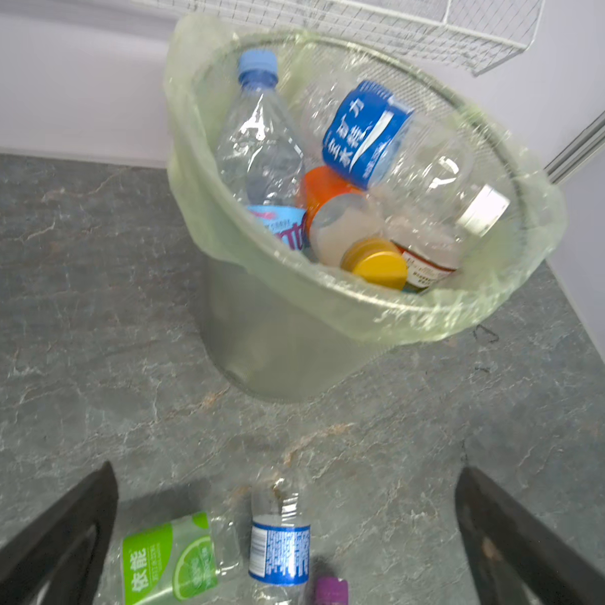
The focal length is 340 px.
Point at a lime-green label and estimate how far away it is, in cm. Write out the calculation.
Location: (162, 581)
Edge pixels: (122, 570), (213, 552)
Size in the image = √((213 − 122)² + (570 − 552)²) = 93 px
True size ≈ 7.4 cm
Distance = focal length × true size / size in the image = 340 × 7.4 / 93 = 27.1 cm
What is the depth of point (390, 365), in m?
0.494
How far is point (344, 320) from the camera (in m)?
0.193
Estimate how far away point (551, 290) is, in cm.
66.0
